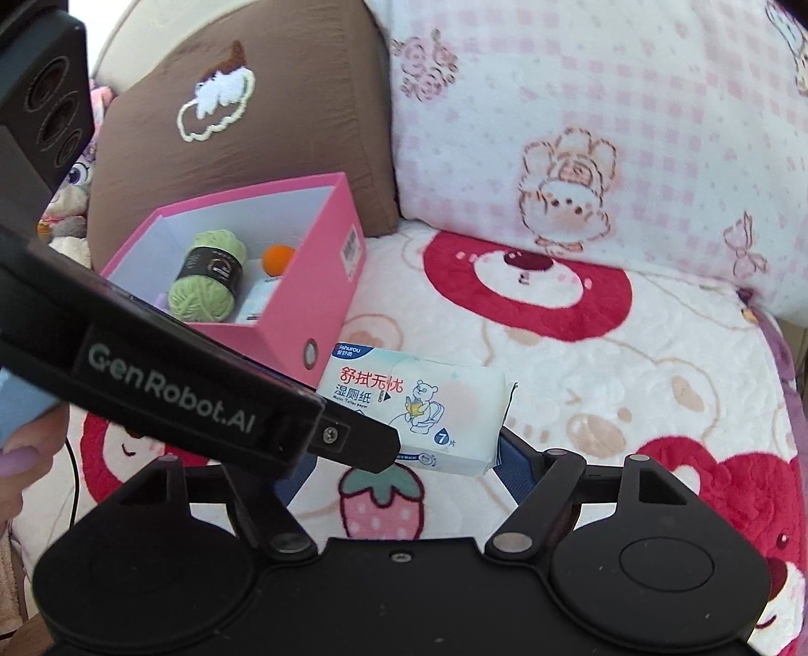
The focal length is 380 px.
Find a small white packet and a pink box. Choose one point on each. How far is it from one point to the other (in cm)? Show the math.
Small white packet: pixel (447, 411), depth: about 13.9 cm
Pink box: pixel (301, 208), depth: about 38.9 cm
Difference in the image plane: about 22.0 cm
Depth difference = 38.9 - 13.9 = 25.0 cm
Total distance = sqrt(difference in the image plane^2 + depth difference^2) = sqrt(22.0^2 + 25.0^2) = 33.3 cm
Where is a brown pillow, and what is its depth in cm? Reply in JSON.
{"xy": [279, 90], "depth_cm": 33.1}
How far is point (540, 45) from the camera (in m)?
0.240
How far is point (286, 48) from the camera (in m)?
0.304
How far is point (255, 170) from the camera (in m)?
0.391
